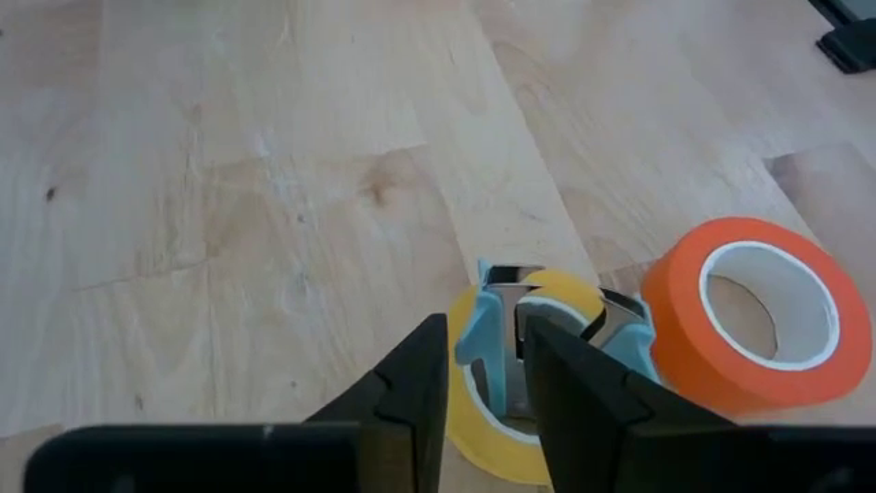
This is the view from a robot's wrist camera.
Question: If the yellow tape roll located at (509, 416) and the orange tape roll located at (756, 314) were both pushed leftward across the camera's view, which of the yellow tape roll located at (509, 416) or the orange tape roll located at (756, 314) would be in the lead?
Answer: The yellow tape roll

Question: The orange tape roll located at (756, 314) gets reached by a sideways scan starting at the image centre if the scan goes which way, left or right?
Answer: Right

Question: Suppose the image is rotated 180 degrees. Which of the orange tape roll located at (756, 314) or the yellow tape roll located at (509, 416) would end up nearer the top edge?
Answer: The yellow tape roll

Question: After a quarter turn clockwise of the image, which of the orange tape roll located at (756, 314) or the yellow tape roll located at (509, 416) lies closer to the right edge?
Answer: The orange tape roll

